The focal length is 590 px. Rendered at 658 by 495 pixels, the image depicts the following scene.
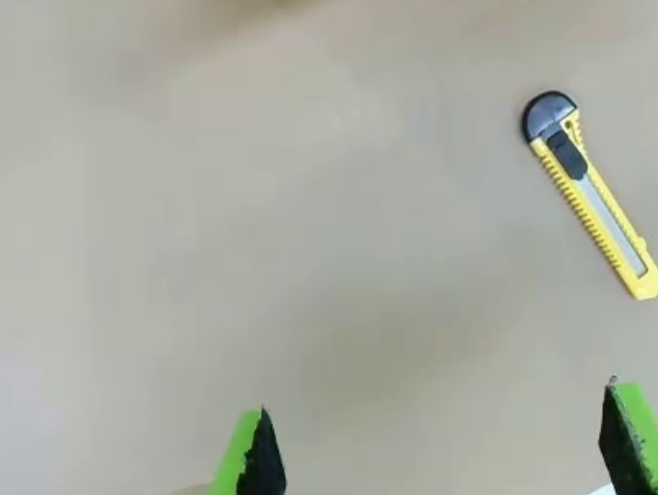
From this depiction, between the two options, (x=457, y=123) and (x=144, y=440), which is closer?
(x=457, y=123)

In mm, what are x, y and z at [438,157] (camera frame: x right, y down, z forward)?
(64, -53, 342)

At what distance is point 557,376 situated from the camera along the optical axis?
1.152 ft

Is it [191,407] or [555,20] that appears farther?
[191,407]

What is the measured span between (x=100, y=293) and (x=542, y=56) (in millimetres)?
318

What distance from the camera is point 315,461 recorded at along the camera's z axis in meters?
0.370

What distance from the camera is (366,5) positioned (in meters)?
0.335

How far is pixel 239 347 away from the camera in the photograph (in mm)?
365

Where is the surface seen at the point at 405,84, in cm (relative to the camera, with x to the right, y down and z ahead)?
(4.4, -9.7, 33.9)

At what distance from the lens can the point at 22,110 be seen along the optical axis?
362mm

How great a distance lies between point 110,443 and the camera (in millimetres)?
382

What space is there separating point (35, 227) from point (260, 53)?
7.52 inches

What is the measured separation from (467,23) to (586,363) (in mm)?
227

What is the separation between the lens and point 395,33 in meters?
0.336

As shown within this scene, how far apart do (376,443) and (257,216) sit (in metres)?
0.162

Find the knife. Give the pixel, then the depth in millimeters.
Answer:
[588,193], 330 millimeters

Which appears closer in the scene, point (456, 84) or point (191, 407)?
point (456, 84)

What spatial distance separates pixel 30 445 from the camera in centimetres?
38.9
